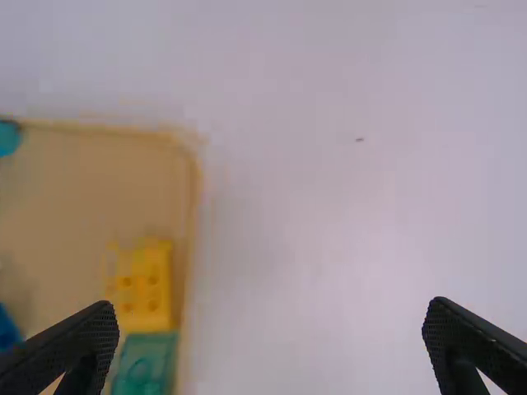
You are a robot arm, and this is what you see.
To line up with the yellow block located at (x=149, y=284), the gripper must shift left.
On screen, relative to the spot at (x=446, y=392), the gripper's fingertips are higher.
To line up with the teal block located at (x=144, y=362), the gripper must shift left.
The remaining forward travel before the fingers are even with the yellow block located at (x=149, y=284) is 10 centimetres.
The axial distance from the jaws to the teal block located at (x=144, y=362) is 7 centimetres.
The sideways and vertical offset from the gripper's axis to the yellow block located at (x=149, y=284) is 8 centimetres left and 7 centimetres down.
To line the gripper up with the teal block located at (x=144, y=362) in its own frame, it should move 8 centimetres left and 12 centimetres down.
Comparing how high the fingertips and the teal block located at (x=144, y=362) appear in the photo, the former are higher.
